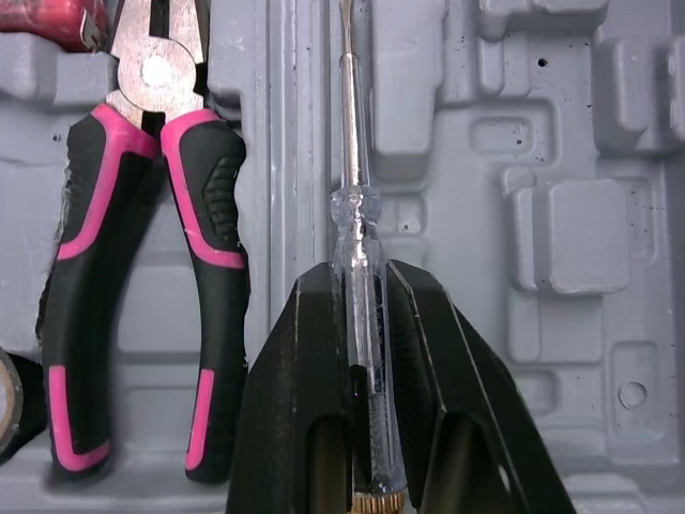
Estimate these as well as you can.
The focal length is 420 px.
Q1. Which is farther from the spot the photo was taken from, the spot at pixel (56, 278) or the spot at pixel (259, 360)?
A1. Given the spot at pixel (56, 278) and the spot at pixel (259, 360), the farther one from the lens is the spot at pixel (56, 278).

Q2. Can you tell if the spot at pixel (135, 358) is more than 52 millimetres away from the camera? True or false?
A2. true

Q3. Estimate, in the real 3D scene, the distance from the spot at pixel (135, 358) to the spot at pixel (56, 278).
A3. The estimated distance from the spot at pixel (56, 278) to the spot at pixel (135, 358) is 32 millimetres.

